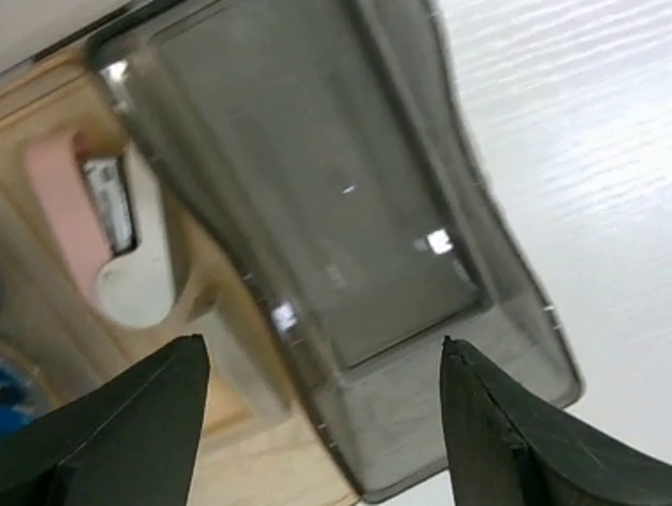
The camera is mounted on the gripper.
Depth-wise, of the surface at (531, 229) and the surface at (453, 432), the nearer is the surface at (453, 432).
The surface at (215, 155) lies at roughly 240 mm from the camera.
Measured from the camera, the closer of the surface at (644, 471) and the surface at (500, 302) is the surface at (644, 471).
The surface at (550, 55) lies at roughly 236 mm from the camera.
The surface at (651, 36) sits 236 mm from the camera.
